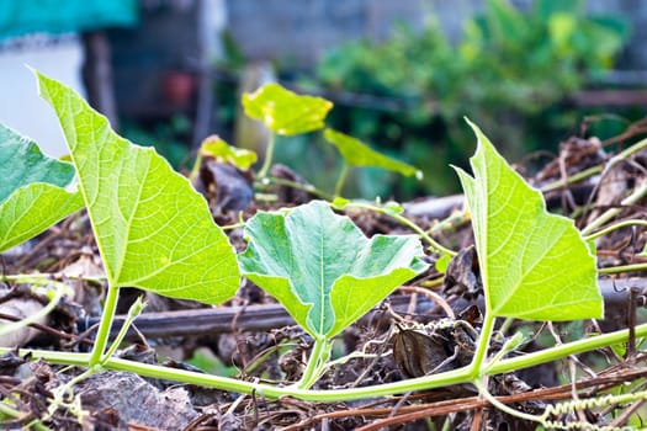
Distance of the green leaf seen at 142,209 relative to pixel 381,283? 128 mm
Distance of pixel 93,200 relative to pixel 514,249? 216 mm
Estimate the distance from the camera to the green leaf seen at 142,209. 777 mm
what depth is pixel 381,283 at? 783 mm
